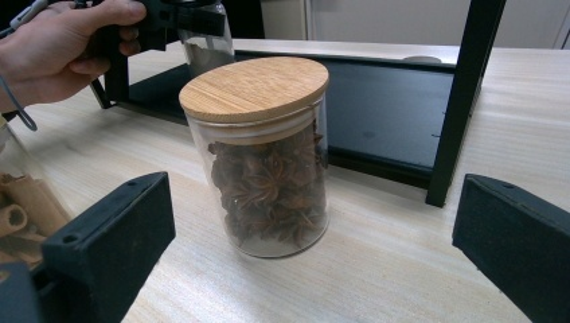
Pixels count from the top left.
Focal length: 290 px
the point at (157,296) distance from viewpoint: 14.7 cm.
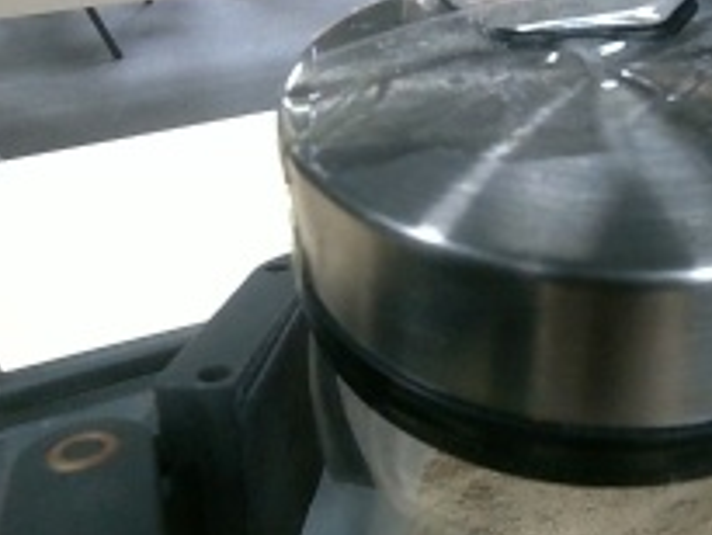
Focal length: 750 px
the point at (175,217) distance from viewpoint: 30.3 cm.
